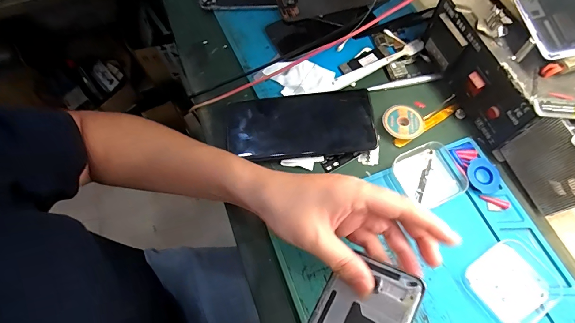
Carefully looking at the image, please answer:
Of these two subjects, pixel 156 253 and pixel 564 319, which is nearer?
pixel 564 319

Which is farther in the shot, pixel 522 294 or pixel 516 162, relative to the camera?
pixel 516 162

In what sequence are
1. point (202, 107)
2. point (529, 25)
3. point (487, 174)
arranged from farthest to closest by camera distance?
1. point (202, 107)
2. point (487, 174)
3. point (529, 25)

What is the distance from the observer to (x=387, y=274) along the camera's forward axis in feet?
0.848

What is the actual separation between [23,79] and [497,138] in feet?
4.378

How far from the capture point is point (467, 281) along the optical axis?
1.032ft

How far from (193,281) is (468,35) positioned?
493mm

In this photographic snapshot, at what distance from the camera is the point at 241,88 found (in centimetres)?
38.3

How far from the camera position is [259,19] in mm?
439

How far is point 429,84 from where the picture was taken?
40.5 centimetres

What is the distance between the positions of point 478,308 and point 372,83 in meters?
0.262

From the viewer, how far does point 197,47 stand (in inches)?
17.36

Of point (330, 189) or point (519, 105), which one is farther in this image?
point (519, 105)

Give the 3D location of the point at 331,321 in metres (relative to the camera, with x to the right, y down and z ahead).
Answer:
(0.035, 0.125, 0.261)

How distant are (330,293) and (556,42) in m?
0.292

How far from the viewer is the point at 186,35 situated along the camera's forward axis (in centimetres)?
45.4

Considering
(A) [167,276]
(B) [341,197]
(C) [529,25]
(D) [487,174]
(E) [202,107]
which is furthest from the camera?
(A) [167,276]

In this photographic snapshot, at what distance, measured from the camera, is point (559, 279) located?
30.6 centimetres

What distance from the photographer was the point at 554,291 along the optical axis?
0.302 m

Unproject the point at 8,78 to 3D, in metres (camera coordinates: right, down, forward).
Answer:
(-0.878, -0.262, 1.053)

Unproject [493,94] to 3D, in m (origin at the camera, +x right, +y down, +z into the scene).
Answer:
(0.204, -0.067, 0.332)

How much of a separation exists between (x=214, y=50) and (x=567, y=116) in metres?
0.382

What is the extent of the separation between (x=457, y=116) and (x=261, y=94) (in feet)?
0.754
